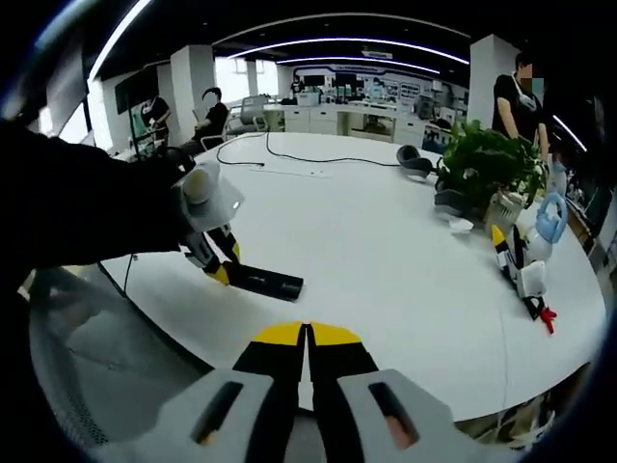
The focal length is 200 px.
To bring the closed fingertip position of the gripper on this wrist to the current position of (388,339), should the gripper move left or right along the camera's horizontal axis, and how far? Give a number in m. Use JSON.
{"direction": "right", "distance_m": 0.104}

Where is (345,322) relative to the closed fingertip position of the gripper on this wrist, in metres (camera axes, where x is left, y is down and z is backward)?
(-0.044, 0.076, -0.141)

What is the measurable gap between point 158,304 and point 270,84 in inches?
226.01

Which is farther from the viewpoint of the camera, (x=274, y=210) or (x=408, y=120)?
(x=408, y=120)

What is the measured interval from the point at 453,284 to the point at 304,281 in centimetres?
28.9

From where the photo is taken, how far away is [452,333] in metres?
0.233

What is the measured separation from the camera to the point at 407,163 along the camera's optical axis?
0.634 meters

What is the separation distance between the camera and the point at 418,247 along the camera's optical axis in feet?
1.272

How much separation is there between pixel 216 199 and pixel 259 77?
5.482m

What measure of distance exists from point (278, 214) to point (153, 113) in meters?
2.586

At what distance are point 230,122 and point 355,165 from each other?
257.8 centimetres

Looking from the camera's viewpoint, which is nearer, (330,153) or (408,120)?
(330,153)

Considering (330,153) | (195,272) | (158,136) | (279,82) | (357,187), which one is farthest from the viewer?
(279,82)

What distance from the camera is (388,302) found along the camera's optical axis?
0.960 ft

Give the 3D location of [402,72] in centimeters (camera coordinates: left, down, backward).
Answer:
(-208.2, -346.4, -304.8)

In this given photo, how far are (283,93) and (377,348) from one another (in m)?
5.849

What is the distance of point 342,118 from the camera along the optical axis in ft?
7.380

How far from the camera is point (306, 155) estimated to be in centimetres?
80.7

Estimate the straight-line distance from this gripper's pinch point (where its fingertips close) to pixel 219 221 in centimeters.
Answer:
15.0

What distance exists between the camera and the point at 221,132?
1981 millimetres

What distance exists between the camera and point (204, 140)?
1.929m

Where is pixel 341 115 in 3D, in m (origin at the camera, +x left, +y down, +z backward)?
(-0.431, -1.445, -2.208)

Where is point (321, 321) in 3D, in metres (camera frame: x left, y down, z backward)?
(-0.021, 0.129, -0.271)

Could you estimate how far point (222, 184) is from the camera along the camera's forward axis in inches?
8.08

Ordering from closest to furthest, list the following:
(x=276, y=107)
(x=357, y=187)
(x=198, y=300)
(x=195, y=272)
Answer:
(x=198, y=300)
(x=195, y=272)
(x=357, y=187)
(x=276, y=107)

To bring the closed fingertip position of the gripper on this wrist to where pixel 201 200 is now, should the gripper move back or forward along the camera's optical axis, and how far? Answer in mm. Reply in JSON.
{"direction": "forward", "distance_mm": 53}

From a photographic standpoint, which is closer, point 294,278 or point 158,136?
point 294,278
